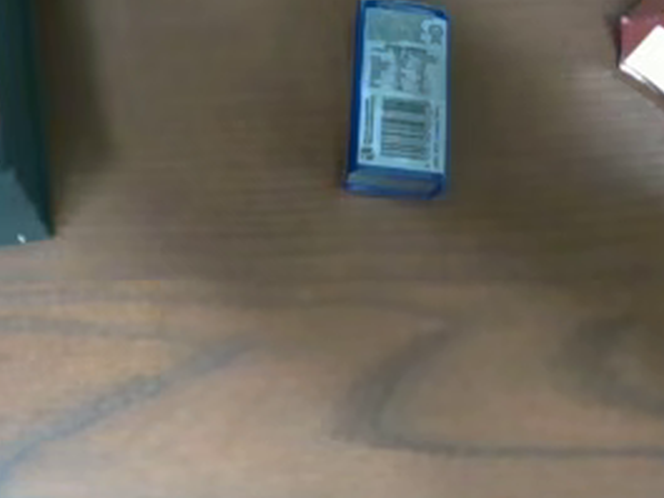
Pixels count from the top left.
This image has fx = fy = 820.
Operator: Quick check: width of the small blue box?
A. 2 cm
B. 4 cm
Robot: B
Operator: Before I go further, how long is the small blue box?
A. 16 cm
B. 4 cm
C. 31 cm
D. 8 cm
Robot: D
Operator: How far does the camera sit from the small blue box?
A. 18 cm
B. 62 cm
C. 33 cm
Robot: C
